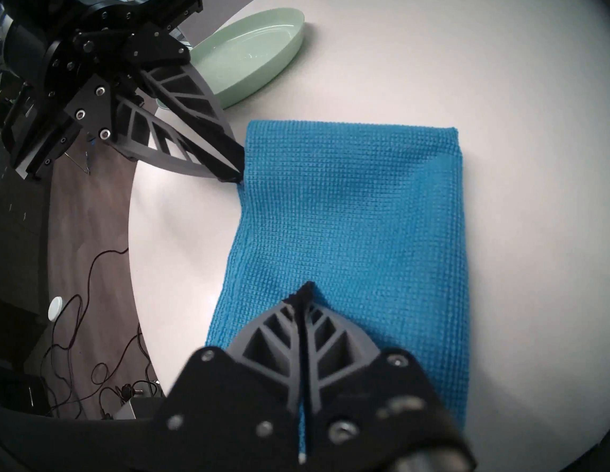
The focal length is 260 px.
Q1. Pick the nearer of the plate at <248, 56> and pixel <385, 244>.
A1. pixel <385, 244>

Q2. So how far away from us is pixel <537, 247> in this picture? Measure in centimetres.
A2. 9.9

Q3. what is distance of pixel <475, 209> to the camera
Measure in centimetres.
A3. 11.7

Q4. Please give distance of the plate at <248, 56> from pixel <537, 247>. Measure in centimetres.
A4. 32.0

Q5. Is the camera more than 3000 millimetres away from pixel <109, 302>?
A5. No

